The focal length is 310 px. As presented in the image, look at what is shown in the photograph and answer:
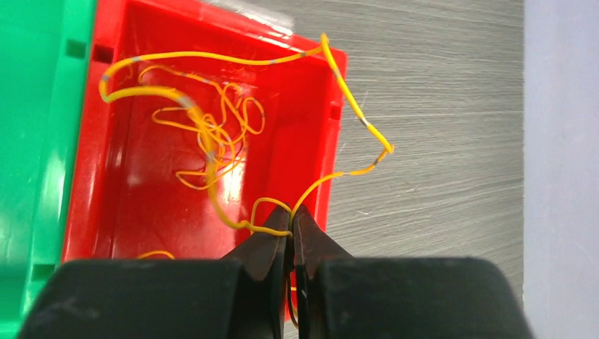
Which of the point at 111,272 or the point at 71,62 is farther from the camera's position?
the point at 71,62

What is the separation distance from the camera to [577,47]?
1.081 ft

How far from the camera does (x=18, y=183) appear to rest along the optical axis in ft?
0.566

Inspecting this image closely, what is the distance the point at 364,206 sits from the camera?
0.276 m

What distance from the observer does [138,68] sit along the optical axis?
7.34 inches

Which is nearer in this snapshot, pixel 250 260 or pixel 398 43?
pixel 250 260

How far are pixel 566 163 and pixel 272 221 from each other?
39.7 centimetres

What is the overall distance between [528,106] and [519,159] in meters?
0.067

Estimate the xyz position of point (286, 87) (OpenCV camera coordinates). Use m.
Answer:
(-0.006, -0.059, 0.208)

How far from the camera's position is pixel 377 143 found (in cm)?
27.8

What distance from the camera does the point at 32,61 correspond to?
0.564 ft

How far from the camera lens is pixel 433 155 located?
308 mm

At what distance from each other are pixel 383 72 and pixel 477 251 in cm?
23.0

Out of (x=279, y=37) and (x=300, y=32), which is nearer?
(x=279, y=37)

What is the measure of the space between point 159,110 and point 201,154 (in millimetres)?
39

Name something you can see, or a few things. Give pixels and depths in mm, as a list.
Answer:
- red bin (92, 205): 123 mm

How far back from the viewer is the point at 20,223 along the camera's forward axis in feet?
0.571

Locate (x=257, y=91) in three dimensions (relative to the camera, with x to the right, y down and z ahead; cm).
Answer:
(-2.8, -5.9, 22.2)
